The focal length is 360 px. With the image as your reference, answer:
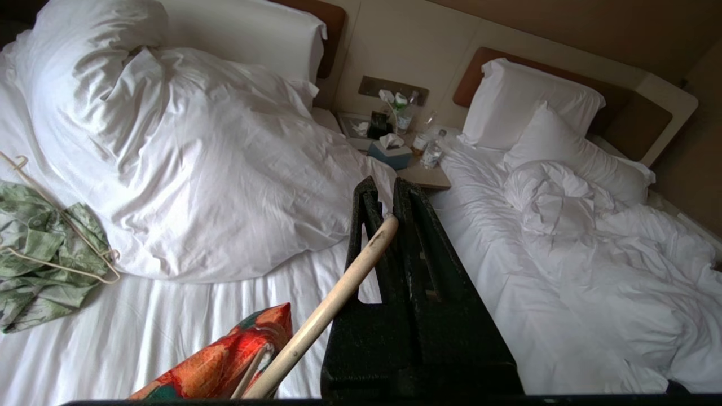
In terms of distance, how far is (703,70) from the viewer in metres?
2.074

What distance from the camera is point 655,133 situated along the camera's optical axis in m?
1.970

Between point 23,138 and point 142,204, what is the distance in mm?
314

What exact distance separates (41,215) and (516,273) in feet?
4.217

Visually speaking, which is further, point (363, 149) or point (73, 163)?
point (363, 149)

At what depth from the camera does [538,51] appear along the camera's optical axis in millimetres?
1759

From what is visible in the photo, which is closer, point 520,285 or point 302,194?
point 302,194

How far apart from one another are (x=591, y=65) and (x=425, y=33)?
97.6 centimetres

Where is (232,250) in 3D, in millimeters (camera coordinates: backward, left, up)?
(-815, 286, -104)

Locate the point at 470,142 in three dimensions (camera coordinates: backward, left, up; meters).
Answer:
(-1.808, -0.541, 0.299)

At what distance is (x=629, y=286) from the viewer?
0.990 metres

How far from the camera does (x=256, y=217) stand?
32.30 inches

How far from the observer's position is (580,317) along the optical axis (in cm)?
108.7

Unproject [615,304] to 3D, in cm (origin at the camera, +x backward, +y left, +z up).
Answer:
(-98.4, -68.9, -27.3)

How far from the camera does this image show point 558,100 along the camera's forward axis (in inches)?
71.14

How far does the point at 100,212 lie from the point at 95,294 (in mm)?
169

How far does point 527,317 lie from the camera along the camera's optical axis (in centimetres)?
114.2

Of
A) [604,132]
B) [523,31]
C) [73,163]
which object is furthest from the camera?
[604,132]

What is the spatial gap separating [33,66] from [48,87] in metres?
0.102

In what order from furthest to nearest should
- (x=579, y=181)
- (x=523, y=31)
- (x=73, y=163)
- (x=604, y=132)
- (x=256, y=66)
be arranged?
(x=604, y=132) → (x=523, y=31) → (x=579, y=181) → (x=256, y=66) → (x=73, y=163)

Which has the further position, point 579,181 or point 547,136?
point 547,136

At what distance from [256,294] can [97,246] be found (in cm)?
34.0

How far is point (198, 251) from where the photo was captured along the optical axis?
0.788 metres
